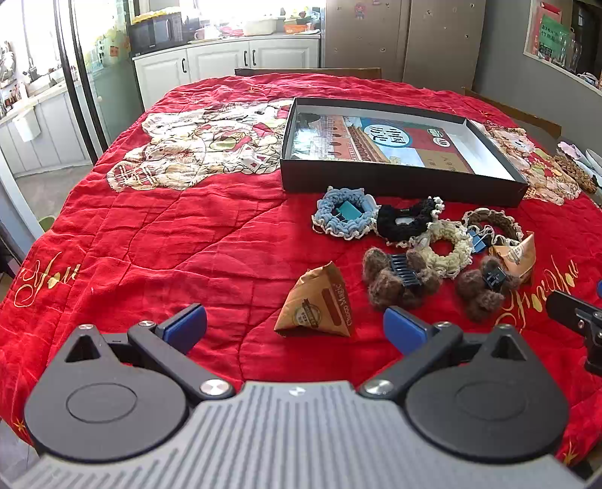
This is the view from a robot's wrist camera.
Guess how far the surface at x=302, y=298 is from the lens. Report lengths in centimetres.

18 centimetres

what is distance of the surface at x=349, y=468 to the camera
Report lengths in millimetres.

36 millimetres

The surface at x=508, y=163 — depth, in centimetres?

31 centimetres

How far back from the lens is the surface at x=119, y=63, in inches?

59 inches

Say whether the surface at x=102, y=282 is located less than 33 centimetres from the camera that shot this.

Yep

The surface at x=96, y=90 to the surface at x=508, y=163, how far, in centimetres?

225 centimetres

